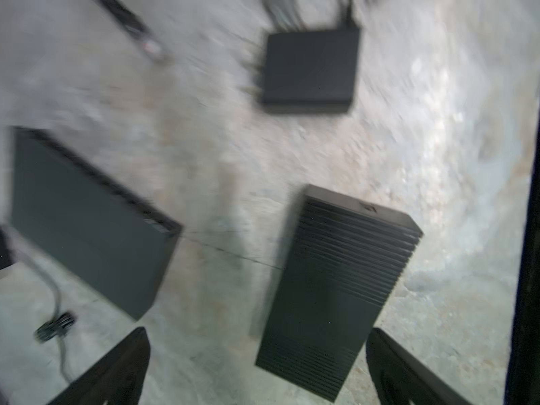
Can you tell how far pixel <510, 198> is from the camera? I need it in cm.
Answer: about 13.7 centimeters
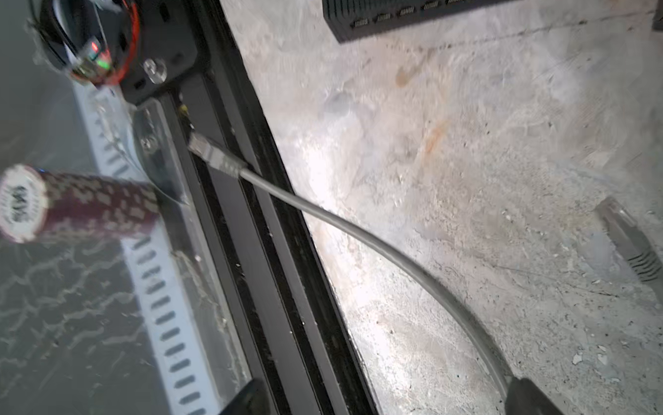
Can you tell how far pixel <377, 313> is from the camera? I need it in cm.
Answer: about 20.8 centimeters
